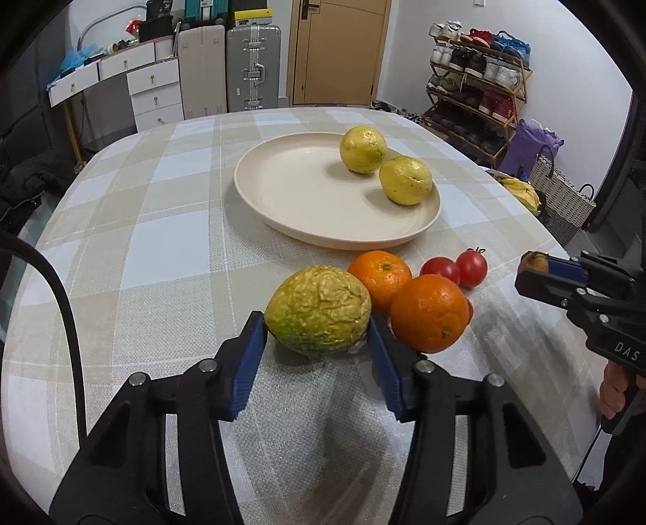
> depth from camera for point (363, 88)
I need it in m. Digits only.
2.173
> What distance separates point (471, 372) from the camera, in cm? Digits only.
12.4
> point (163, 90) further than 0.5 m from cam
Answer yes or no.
Yes
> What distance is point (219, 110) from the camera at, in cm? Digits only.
141.1
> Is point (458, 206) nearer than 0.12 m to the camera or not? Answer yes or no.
No
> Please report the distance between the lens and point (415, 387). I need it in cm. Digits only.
7.0
